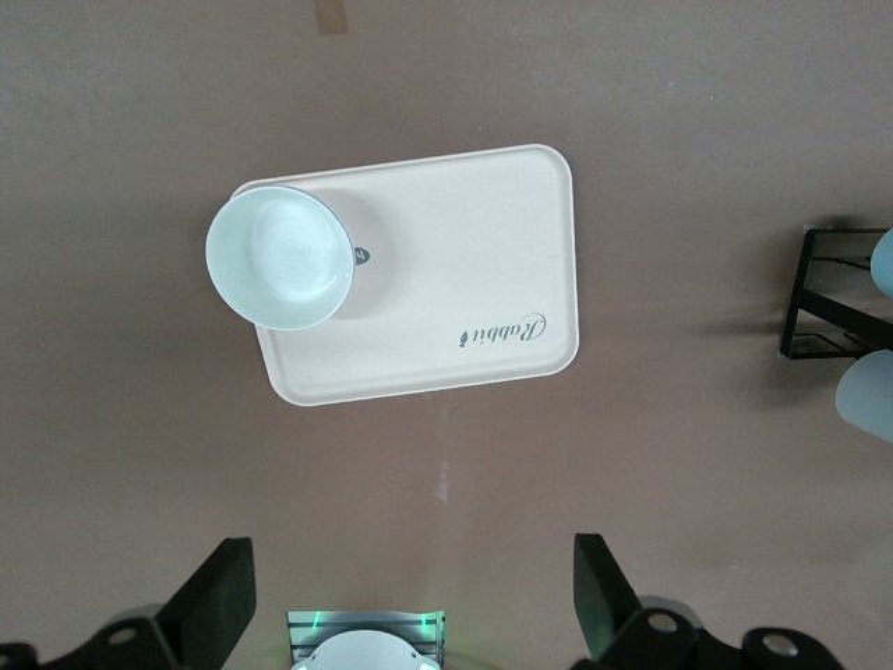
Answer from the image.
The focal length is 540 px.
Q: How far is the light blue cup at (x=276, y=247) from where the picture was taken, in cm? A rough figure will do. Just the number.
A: 48
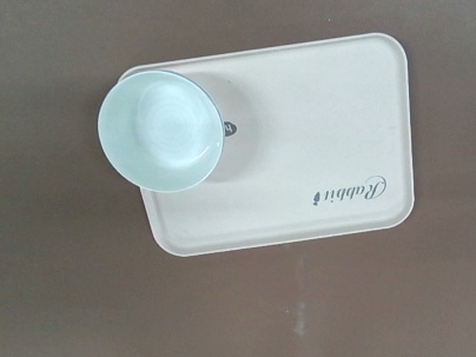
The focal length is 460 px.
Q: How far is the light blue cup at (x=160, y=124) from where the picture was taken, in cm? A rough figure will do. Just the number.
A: 48
